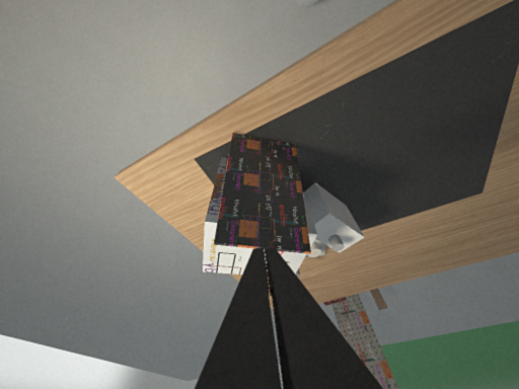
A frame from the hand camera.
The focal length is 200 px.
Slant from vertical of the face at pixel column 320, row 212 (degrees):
1
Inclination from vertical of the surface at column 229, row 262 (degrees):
90
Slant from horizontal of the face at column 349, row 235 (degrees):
1
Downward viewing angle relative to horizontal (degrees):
52
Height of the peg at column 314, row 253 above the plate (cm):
1.9
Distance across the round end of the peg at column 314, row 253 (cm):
3.0
